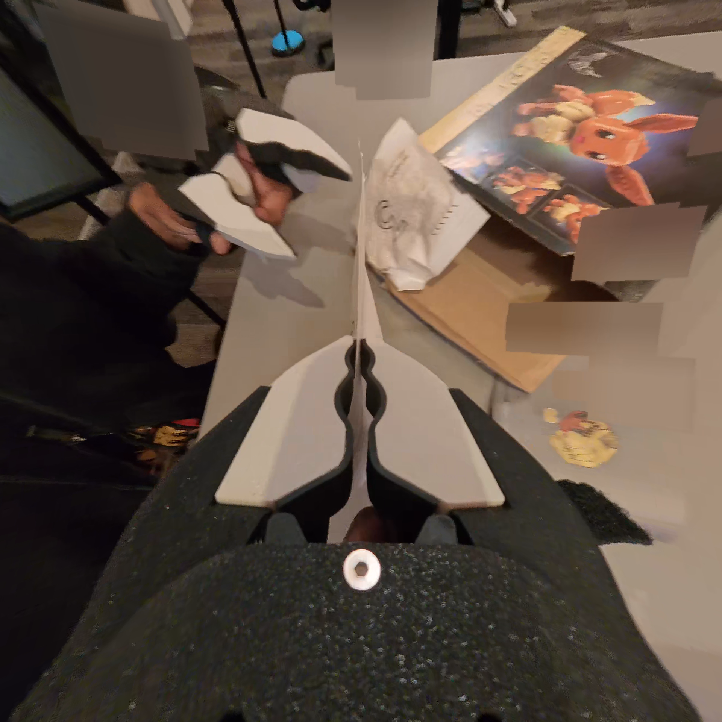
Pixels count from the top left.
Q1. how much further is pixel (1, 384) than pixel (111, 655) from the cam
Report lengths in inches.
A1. Approximately 7.4 inches

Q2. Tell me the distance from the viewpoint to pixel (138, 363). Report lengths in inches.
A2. Approximately 13.7 inches

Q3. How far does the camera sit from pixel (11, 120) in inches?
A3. Approximately 19.3 inches

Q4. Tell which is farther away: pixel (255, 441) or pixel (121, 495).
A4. Pixel (121, 495)

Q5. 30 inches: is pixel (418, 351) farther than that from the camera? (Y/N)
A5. N

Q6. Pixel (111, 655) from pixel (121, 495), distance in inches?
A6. Approximately 13.3 inches

